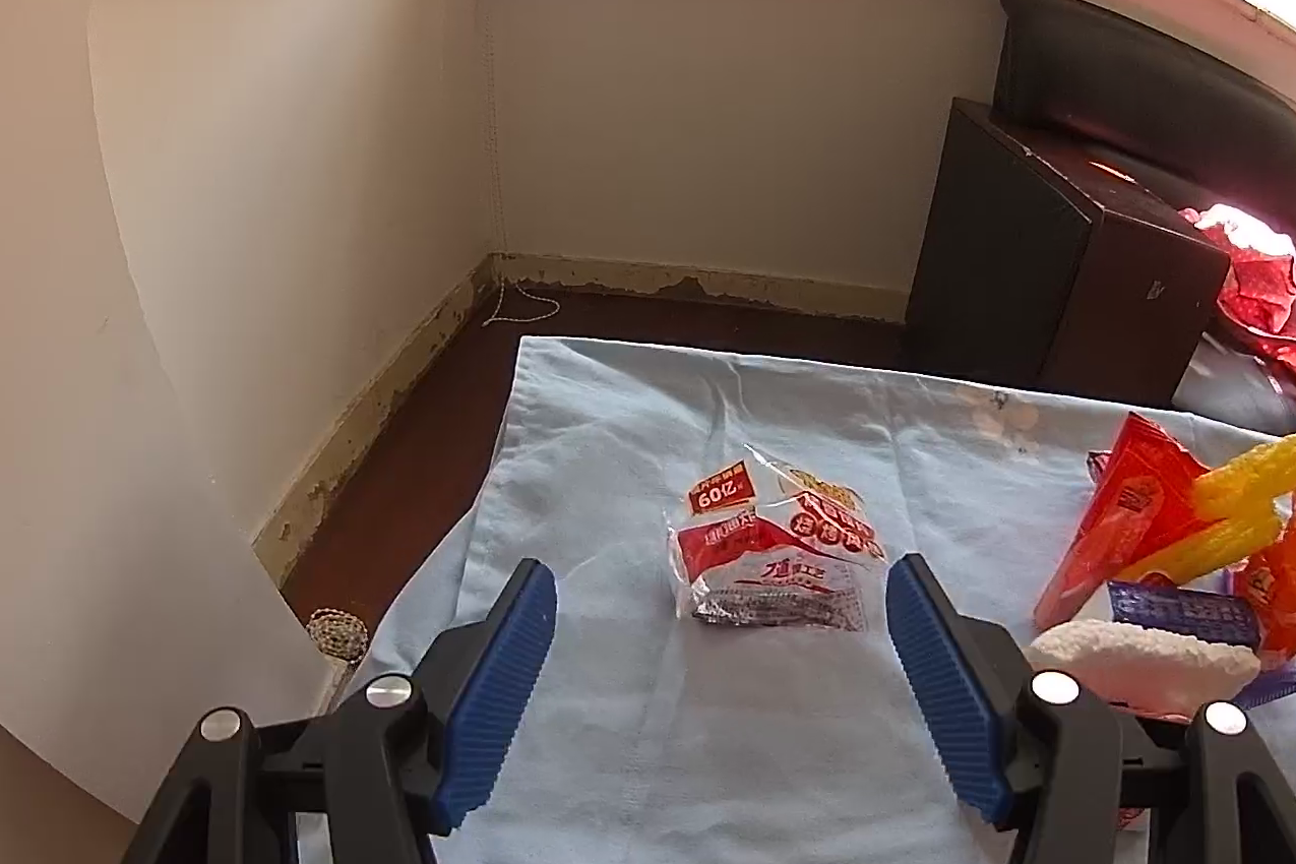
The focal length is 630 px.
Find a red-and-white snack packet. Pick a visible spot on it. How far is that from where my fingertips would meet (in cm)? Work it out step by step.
Where the fingertips would meet: pixel (723, 572), depth ≈ 13.1 cm
Red-and-white snack packet: pixel (766, 542), depth ≈ 19.7 cm
Forward = object depth - fingertip depth = 19.7 - 13.1 = 6.6 cm
Right of the fingertips ≈ 1.4 cm
Down from the fingertips ≈ 0.8 cm
Distance = √(forward² + right² + down²) = √(6.6² + 1.4² + 0.8²) = 6.8 cm
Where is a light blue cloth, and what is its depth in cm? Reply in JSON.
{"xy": [721, 830], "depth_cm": 15.3}
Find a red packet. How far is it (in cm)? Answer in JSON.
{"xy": [1138, 509], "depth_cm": 20.2}
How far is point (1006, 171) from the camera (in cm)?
76.2
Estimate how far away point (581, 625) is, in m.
0.207
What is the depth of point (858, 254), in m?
1.319
